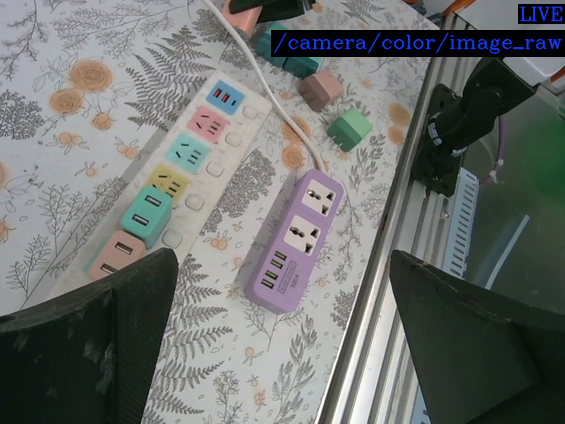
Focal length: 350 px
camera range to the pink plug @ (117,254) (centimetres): 25.1
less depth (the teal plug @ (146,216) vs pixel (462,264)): teal plug @ (146,216)
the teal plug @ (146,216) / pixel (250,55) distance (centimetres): 23.9
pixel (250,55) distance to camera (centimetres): 40.0
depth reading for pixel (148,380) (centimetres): 11.9
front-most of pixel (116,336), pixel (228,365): pixel (116,336)
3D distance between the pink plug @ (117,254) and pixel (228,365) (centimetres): 15.1
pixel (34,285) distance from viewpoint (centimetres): 29.1
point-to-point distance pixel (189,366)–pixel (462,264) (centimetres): 36.9
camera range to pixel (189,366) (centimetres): 31.2
